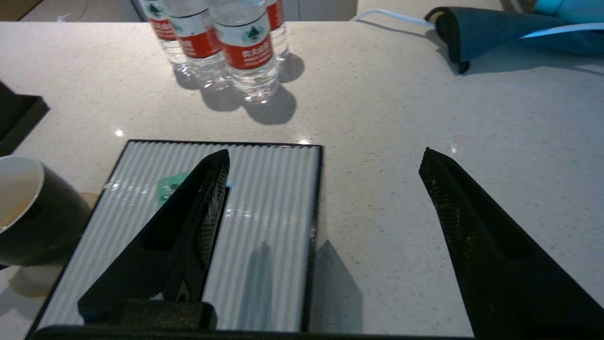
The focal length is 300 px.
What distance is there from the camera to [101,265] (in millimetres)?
161

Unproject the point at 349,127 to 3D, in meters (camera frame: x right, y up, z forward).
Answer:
(0.058, 0.056, 0.385)

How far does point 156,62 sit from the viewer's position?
0.494 m

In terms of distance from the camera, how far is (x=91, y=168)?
39.1 cm

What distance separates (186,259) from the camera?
7.7 cm

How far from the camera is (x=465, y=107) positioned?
38.3 centimetres

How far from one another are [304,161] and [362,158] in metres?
0.191

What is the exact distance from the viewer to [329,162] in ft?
1.180

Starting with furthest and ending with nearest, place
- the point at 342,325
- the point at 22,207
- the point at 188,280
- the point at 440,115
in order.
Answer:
1. the point at 440,115
2. the point at 22,207
3. the point at 342,325
4. the point at 188,280

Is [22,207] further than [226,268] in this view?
Yes

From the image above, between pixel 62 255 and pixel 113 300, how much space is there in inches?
12.41

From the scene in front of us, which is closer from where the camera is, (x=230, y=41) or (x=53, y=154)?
(x=230, y=41)

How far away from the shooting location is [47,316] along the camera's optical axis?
0.147 m

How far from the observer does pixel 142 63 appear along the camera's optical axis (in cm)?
49.5

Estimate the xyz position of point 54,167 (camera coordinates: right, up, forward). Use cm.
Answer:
(-32.9, 0.6, 39.6)

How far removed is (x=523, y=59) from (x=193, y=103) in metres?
0.467

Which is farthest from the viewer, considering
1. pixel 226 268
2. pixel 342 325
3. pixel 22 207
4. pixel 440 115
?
pixel 440 115

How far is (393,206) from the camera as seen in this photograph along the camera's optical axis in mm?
324

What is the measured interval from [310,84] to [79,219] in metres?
0.318

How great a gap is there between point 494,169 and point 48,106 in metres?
0.616

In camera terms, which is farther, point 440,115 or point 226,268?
point 440,115

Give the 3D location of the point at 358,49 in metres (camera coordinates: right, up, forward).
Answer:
(0.083, 0.188, 0.464)

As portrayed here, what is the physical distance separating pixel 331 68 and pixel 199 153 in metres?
0.306
